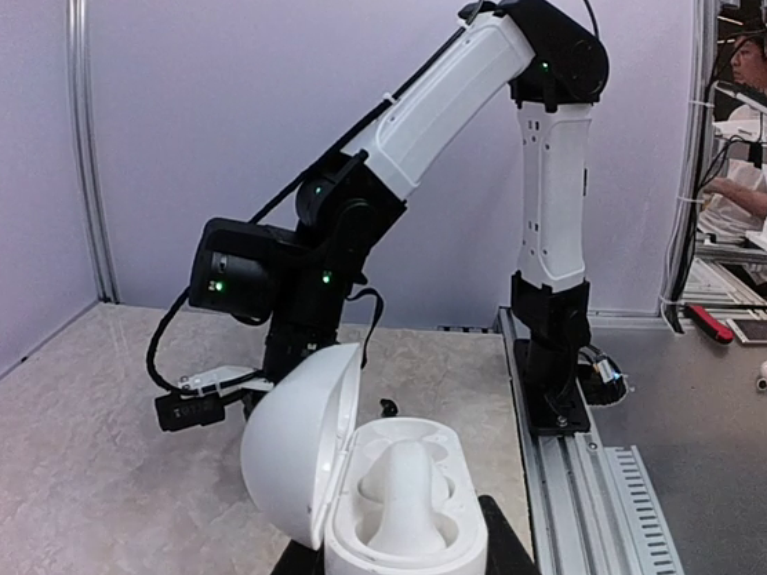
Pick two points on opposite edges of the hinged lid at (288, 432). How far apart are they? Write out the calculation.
Real span ≈ 1.8 cm
Edge pixels: (248, 422), (347, 449)
Apparent span = √((347 - 248)² + (449 - 422)²) = 103 px
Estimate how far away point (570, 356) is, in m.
0.526
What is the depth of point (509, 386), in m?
0.586
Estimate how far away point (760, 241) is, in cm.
104.8
